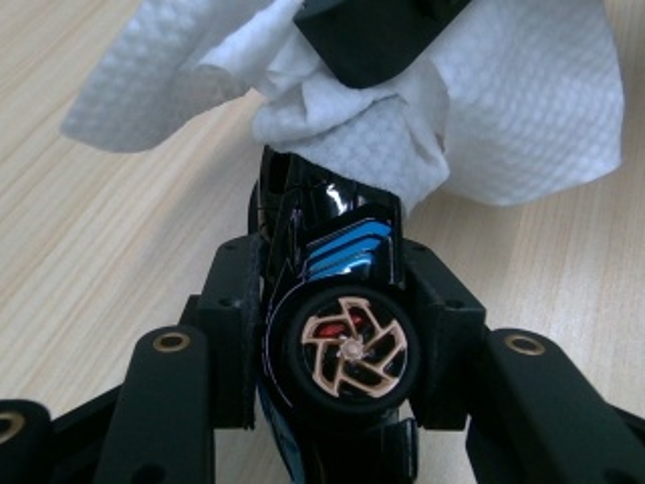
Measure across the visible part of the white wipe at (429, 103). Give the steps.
True span ≈ 12.0 cm
Opposite edges: (75, 103), (621, 103)
Span in the image = 621 - 75 = 546 px
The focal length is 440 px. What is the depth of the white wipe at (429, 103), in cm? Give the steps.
Distance = focal length × true span / span in the image = 440 × 12.0 / 546 = 9.7 cm
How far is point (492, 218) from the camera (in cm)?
15.2
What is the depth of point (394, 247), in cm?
8.0
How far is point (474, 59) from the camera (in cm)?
8.6
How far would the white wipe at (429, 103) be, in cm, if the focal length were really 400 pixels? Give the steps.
Distance = focal length × true span / span in the image = 400 × 12.0 / 546 = 8.8 cm
